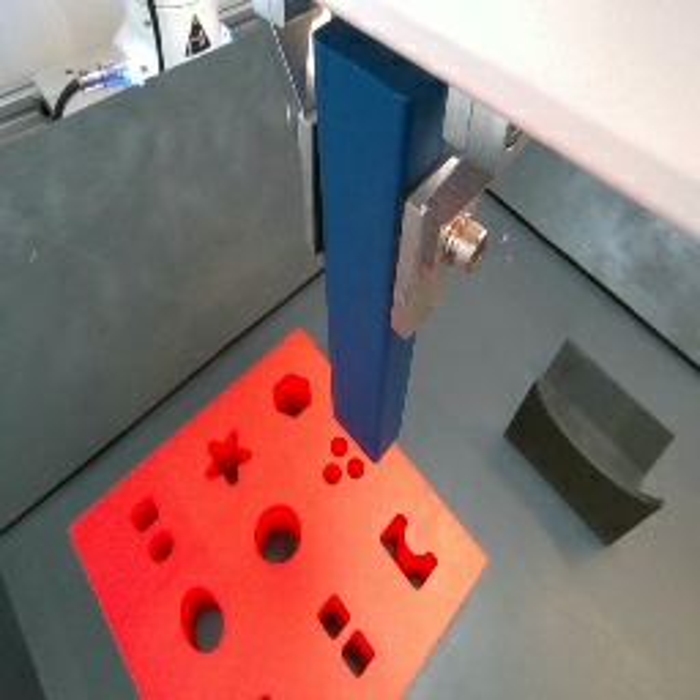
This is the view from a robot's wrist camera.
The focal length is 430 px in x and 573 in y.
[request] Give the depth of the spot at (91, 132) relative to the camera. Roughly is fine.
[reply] 37 centimeters.
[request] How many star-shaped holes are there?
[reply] There is one star-shaped hole.
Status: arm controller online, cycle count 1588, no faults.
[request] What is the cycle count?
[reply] The cycle count is 1588.
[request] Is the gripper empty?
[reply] No, it isn't.
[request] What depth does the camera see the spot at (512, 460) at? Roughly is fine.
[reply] 42 centimeters.
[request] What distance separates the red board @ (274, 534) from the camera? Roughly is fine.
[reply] 36 centimeters.
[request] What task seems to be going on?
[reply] Inserting a peg into a matching hole.
